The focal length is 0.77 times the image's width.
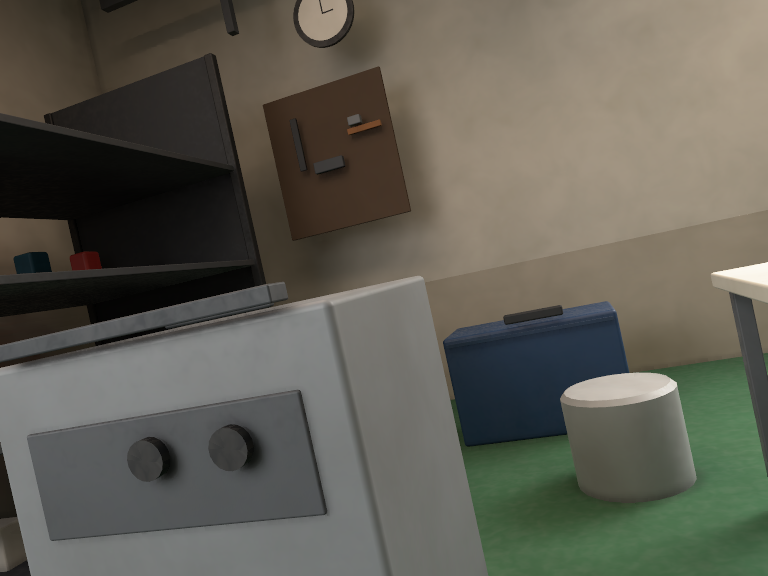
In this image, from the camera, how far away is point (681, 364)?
156.53 inches

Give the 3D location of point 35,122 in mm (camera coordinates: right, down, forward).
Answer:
(-1359, -645, 2316)

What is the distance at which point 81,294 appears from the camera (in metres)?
3.125

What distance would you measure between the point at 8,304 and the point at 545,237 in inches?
127.54

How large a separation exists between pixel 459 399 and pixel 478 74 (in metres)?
2.360

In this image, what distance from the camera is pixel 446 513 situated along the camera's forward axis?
4.156 ft

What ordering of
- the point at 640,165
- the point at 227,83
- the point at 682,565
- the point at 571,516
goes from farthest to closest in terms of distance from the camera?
the point at 227,83
the point at 640,165
the point at 571,516
the point at 682,565

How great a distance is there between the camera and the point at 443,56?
4275 millimetres

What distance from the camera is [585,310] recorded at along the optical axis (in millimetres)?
3143

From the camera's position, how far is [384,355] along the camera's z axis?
1.089 meters

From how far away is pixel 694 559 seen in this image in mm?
1728

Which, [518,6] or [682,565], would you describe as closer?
[682,565]

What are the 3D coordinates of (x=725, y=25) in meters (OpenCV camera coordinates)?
(2.160, -1.661, 3.756)

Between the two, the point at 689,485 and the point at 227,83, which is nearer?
the point at 689,485

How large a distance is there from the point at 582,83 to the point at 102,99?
3.232m

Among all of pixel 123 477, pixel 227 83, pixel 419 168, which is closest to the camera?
pixel 123 477

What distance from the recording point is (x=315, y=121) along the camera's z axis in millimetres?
4158

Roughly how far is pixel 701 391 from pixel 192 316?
3.197m

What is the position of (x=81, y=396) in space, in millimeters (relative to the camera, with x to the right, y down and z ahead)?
(-534, 191, 1048)

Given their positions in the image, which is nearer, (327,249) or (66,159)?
(66,159)

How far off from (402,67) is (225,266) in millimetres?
2068

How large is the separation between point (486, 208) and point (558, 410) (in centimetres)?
171.3

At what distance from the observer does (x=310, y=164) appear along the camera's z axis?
419.3 centimetres
